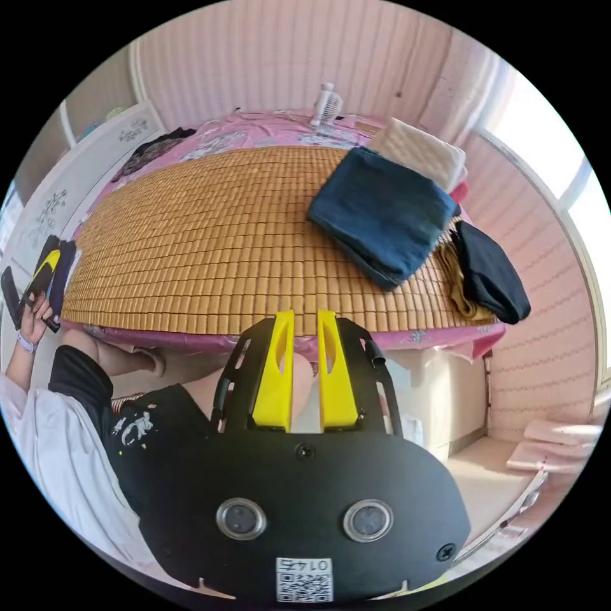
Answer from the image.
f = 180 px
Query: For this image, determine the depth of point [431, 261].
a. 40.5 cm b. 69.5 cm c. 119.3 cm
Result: a
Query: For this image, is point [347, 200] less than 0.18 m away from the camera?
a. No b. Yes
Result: a
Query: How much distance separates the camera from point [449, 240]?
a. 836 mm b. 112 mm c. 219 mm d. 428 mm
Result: d
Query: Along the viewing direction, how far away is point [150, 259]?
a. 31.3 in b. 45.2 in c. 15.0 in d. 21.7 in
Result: c
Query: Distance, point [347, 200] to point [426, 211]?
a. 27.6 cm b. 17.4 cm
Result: b
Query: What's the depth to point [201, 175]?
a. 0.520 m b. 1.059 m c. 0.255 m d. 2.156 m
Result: a
